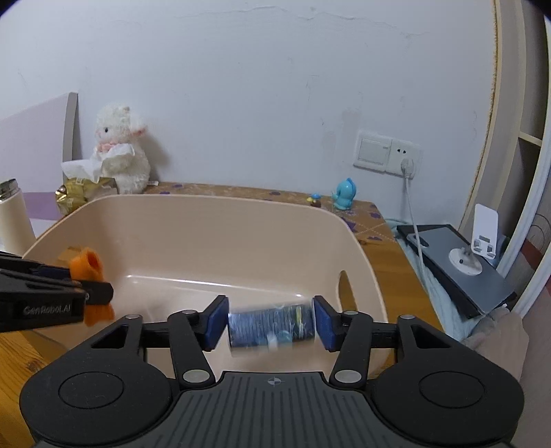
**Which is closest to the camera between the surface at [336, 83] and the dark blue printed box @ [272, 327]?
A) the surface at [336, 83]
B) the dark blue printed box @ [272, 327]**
B

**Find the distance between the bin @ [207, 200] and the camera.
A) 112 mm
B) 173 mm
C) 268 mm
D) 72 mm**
C

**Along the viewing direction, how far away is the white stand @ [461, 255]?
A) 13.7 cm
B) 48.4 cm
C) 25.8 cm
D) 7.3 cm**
B

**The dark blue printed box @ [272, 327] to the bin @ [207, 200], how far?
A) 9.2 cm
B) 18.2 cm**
B

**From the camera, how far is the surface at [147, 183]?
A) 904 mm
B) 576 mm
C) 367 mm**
B

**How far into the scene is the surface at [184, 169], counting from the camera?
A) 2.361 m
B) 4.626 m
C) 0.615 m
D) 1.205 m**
C

